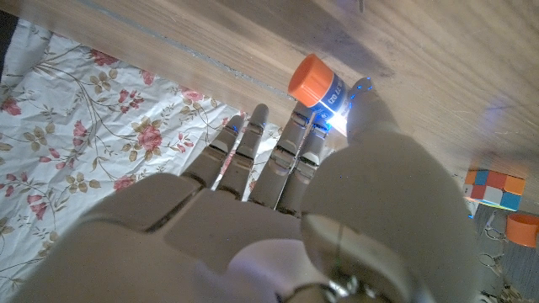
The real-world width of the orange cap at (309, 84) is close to 0.025m.
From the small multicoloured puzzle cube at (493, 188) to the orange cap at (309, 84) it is 0.401m.
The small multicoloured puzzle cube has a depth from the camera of 0.310m.
